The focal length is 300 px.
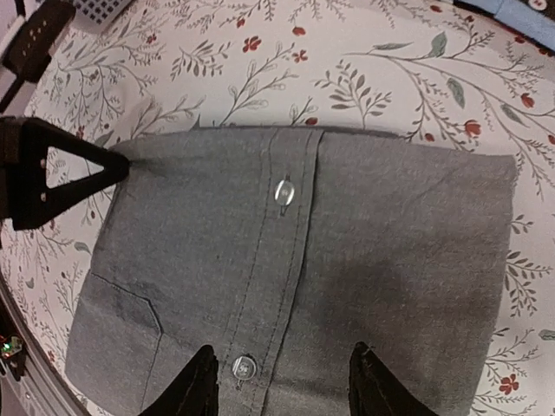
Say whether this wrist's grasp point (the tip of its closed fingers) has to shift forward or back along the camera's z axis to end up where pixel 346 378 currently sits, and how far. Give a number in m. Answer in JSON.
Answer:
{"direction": "forward", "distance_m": 0.037}

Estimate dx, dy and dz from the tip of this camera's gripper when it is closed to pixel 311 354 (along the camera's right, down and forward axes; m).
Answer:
(0.015, 0.024, 0.045)

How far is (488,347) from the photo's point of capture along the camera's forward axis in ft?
0.38

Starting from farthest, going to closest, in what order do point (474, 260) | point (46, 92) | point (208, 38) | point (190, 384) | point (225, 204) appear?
point (46, 92), point (208, 38), point (225, 204), point (474, 260), point (190, 384)

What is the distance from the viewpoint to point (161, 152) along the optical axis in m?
0.18

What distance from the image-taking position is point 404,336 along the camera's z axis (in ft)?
0.42

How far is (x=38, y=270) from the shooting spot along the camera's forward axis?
0.26 meters

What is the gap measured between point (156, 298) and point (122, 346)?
0.05 m

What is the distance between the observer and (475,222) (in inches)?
5.09

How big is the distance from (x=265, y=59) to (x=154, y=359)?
224 millimetres

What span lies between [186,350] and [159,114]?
0.18m

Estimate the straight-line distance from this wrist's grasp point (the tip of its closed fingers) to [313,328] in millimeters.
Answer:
53

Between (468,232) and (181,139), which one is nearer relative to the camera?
(468,232)

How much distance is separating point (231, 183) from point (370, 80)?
4.43 inches

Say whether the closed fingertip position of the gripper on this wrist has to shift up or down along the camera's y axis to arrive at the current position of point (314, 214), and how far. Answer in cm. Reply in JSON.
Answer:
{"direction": "up", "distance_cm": 4.8}

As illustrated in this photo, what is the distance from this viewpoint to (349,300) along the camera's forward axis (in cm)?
14.1

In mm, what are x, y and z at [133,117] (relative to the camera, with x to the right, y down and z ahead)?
(-131, -80, 238)

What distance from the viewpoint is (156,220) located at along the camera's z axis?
0.607 feet

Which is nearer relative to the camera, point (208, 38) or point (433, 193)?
point (433, 193)

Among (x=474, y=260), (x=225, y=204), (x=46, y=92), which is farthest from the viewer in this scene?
(x=46, y=92)

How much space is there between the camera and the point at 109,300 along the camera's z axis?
184 millimetres

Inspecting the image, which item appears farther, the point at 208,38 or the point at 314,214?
the point at 208,38

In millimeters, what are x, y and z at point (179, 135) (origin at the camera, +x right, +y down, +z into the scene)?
(-63, -45, 176)

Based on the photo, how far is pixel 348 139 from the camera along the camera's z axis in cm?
14.8

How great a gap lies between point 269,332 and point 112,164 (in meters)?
0.15

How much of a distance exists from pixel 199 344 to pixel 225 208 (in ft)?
0.27

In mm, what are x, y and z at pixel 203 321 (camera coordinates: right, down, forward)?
(-44, 67, 161)
